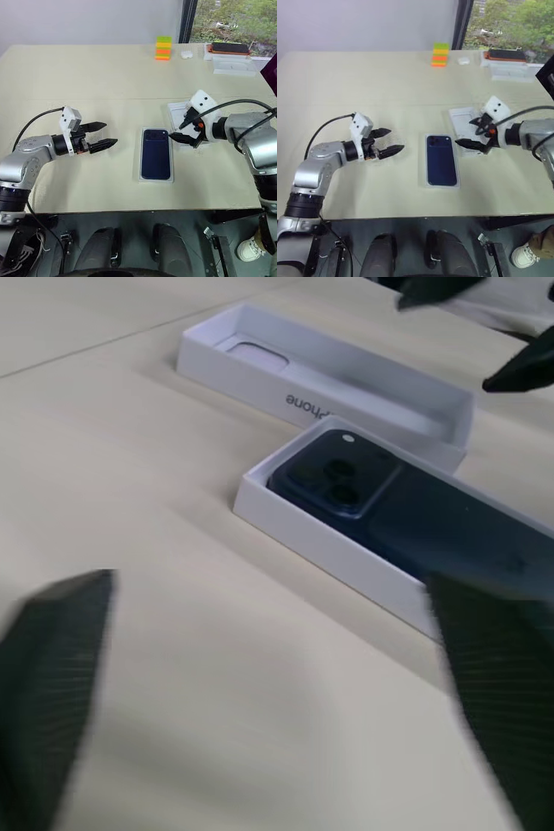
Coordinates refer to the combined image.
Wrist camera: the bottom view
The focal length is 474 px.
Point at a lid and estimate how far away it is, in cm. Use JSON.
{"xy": [324, 379], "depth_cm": 33.0}
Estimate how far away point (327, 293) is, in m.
0.493
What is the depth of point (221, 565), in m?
0.186
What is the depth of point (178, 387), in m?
0.279
